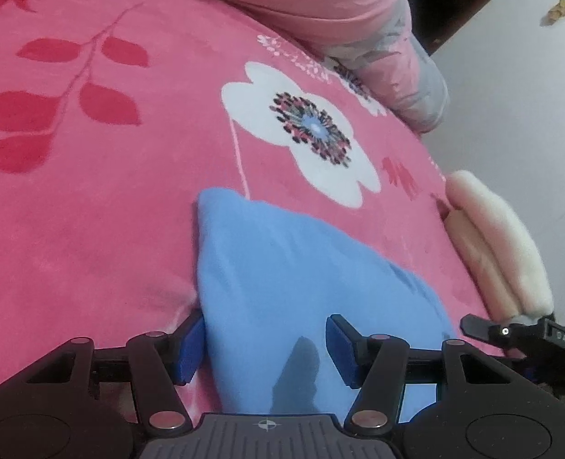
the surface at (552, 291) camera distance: 1042 millimetres
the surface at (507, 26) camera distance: 1354 millimetres
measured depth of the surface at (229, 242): 179 millimetres
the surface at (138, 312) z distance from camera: 133 millimetres
